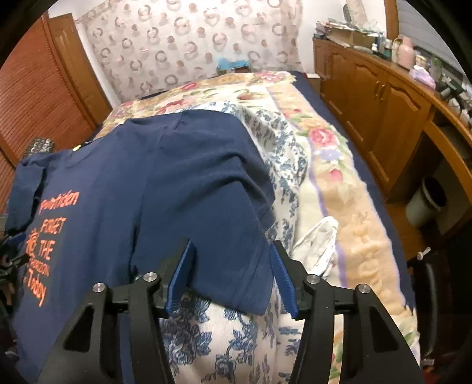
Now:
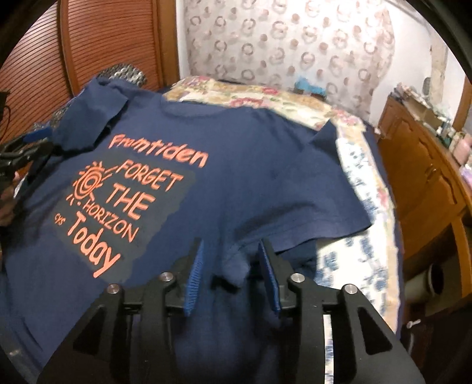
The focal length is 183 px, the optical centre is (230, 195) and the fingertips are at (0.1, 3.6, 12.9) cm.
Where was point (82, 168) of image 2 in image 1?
[27, 238]
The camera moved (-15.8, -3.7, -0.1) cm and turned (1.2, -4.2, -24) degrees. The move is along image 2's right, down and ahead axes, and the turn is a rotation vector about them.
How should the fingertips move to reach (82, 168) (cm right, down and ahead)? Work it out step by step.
In image 1: (27, 238)
Lens distortion: too large to triangulate
Depth by eye ≈ 20.0 cm
Right of the camera ≈ -21.6 cm
Down from the camera ≈ -3.9 cm
Offset = (right, down, depth) - fingertips = (-21.6, -3.9, 20.0) - (0.1, 3.6, 12.9) = (-21.7, -7.5, 7.1) cm
Between the fingers? no
